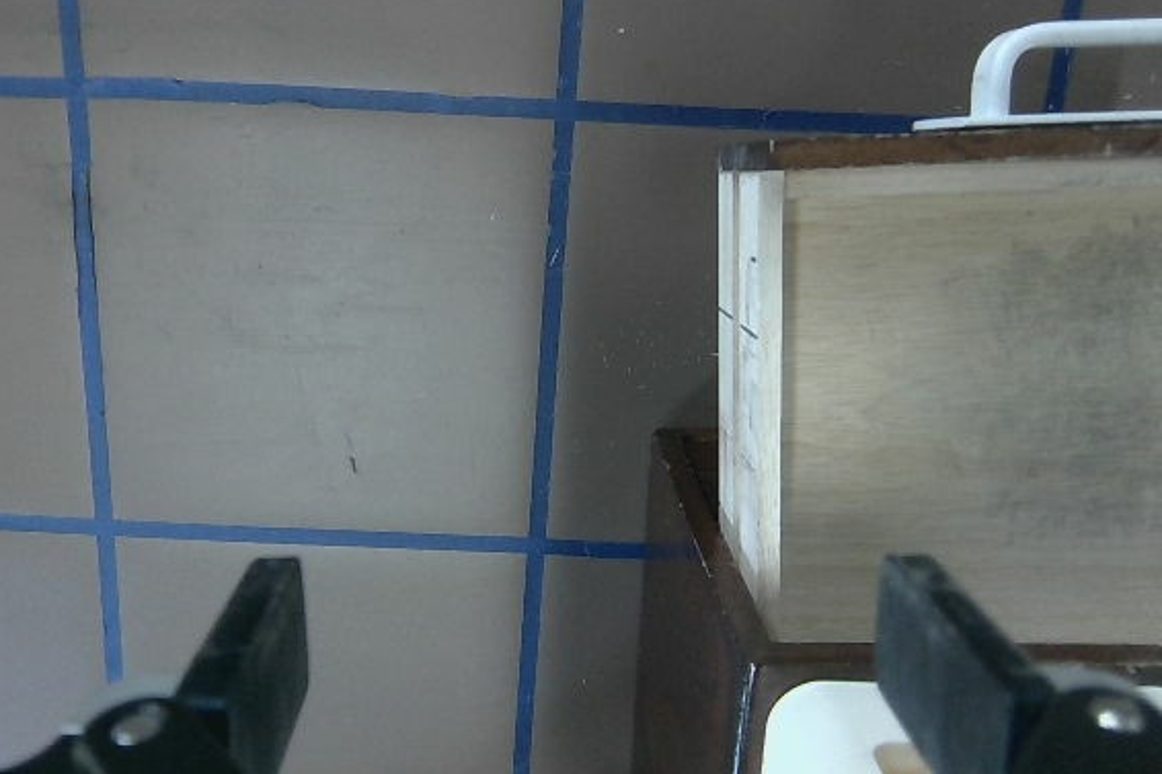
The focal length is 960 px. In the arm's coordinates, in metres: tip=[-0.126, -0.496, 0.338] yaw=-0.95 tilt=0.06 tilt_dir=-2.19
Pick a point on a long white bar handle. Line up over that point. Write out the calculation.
Long white bar handle: at (990, 87)
Going straight down, the gripper lands at: (545, 235)
Gap right in the picture: about 0.146 m
Gap up in the picture: about 0.072 m
Picture right, in the arm's axes = (cos(yaw), sin(yaw)) = (cos(-0.95), sin(-0.95)) = (0.582, -0.813)
Picture up, in the arm's axes = (-sin(yaw), cos(yaw)) = (0.813, 0.582)
Move = gap right * picture right + gap up * picture up = 0.146 * (0.582, -0.813) + 0.072 * (0.813, 0.582) = (0.144, -0.077) m
Target = tip + move = (-0.126, -0.496) + (0.144, -0.077) = (0.018, -0.573) m
Distance to move = sqrt(0.144^2 + (-0.077)^2) = 0.163 m
Lined up already (within 0.02 m)? 0.163 >= 0.02, so no
